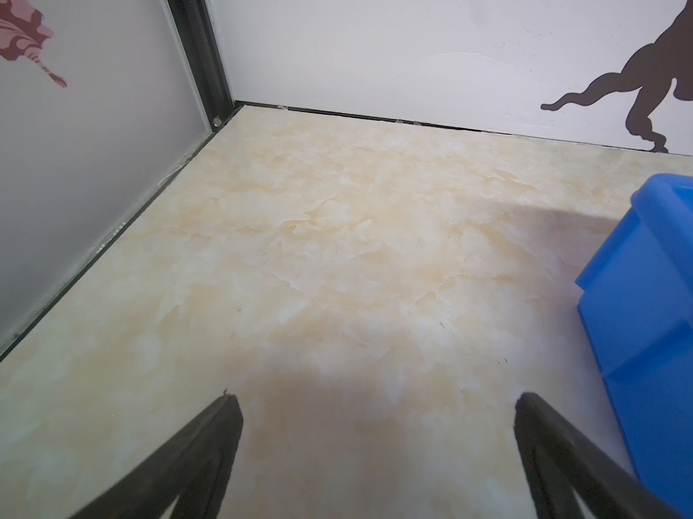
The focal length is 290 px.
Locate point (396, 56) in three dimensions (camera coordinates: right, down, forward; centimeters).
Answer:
(6.7, -25.1, 36.9)

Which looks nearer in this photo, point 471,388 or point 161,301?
point 471,388

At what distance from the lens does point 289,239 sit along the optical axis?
0.253 meters

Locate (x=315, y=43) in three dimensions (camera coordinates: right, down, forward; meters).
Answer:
(-0.040, -0.266, 0.377)

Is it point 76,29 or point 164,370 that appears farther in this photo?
point 76,29

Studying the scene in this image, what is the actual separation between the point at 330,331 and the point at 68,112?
0.289 metres

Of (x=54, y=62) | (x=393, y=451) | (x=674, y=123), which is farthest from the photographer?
(x=674, y=123)

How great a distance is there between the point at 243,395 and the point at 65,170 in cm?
25.3

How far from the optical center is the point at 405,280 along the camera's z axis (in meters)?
0.223

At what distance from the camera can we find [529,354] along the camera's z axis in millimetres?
185

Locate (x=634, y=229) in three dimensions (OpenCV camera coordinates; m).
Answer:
(0.162, -0.015, 0.149)

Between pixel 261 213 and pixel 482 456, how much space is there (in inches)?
9.27

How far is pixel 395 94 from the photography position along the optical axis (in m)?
0.399

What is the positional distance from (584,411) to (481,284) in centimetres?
9.4

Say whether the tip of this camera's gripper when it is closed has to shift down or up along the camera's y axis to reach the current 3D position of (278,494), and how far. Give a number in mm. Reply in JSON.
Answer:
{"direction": "down", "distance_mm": 58}

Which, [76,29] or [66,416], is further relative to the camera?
[76,29]

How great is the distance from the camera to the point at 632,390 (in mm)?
142

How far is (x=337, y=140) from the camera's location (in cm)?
35.5

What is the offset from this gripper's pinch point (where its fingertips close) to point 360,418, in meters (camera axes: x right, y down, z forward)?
(0.000, 0.036, 0.070)

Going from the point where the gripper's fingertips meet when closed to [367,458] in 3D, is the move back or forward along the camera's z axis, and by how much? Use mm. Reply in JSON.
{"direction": "forward", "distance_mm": 59}

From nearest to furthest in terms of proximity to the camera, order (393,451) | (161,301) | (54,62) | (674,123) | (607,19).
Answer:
(393,451) → (161,301) → (54,62) → (607,19) → (674,123)

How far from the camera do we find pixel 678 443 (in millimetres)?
114

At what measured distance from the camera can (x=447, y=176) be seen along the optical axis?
311 mm

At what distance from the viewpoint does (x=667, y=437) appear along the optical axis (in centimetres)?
12.0

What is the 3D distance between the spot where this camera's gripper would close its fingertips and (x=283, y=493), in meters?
0.086

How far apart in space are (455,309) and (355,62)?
339 mm

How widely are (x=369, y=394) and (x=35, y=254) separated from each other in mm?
288
